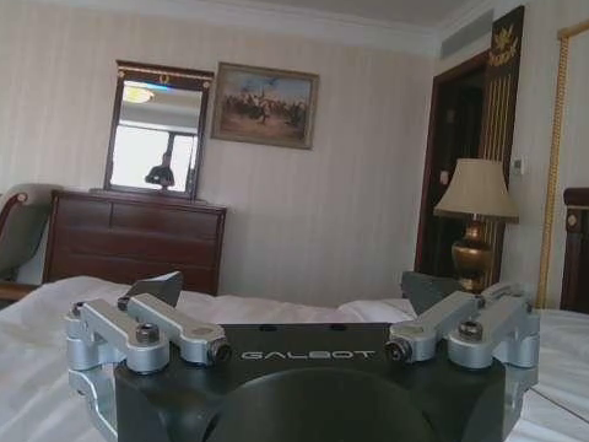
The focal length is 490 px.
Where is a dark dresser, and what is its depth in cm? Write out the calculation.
Pixel: (135, 240)
Edges: (48, 232), (221, 246)
Span in pixels = √((221 − 48)² + (246 − 232)²) = 174 px
Actual span ≈ 113.2 cm
Depth = focal length × actual span ÷ span in pixels = 490 × 113.2 ÷ 174 = 318.8 cm
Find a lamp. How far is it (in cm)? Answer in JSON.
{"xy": [473, 219], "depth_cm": 257.9}
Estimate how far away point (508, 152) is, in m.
2.730
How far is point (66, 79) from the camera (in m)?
3.613
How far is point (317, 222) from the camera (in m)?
3.771
